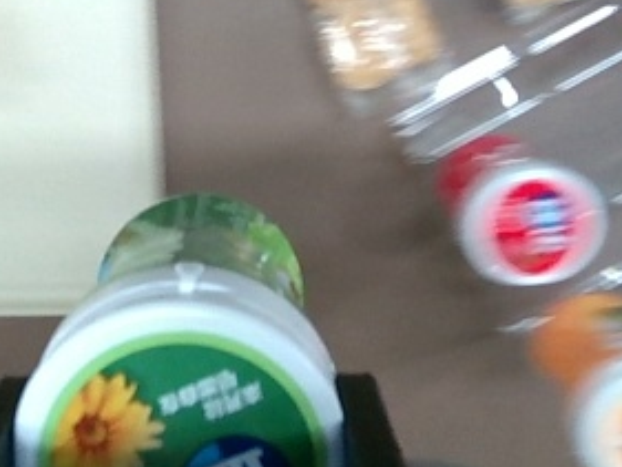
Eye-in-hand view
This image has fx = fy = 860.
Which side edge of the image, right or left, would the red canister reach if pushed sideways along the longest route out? left
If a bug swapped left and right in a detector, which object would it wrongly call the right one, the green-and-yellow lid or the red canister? the green-and-yellow lid
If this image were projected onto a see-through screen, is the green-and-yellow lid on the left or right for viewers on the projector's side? left
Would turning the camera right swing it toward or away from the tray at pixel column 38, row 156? away from
